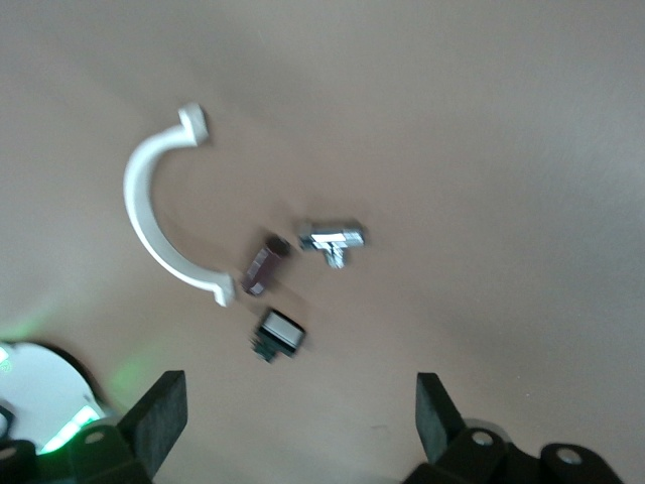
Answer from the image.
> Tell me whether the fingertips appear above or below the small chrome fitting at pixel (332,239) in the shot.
below
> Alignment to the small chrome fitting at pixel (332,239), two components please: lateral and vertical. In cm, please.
1.6 centimetres to the right and 5.1 centimetres up
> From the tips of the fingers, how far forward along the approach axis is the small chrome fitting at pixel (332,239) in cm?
19.9 centimetres
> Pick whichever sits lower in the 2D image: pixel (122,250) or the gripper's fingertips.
the gripper's fingertips
